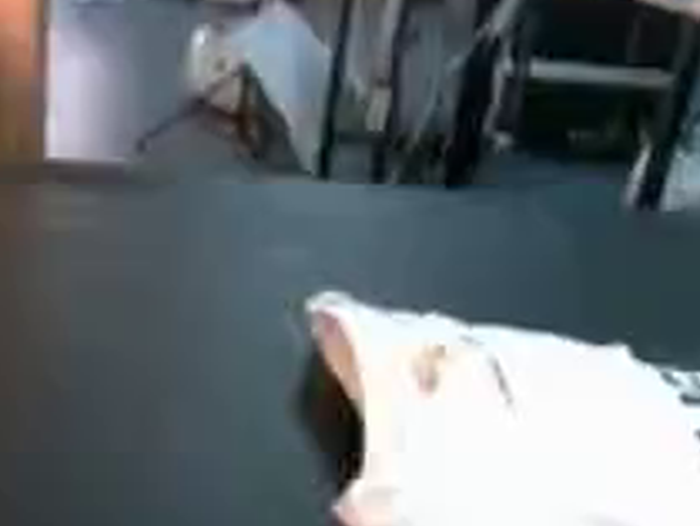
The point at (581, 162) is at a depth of 419 cm.
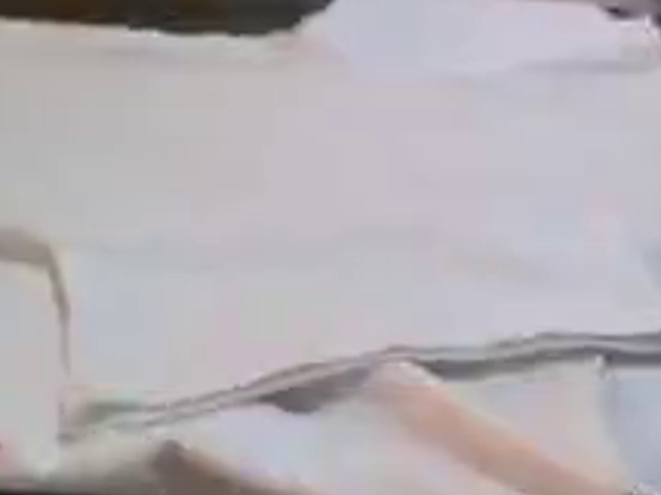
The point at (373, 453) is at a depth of 28 cm.
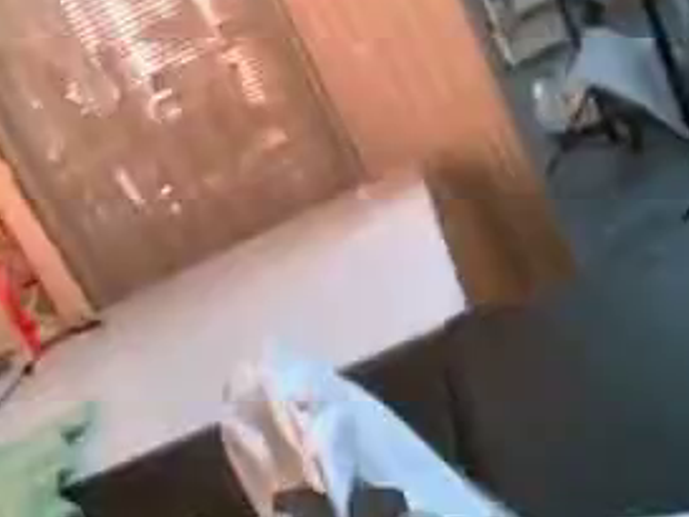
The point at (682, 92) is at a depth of 331 cm.
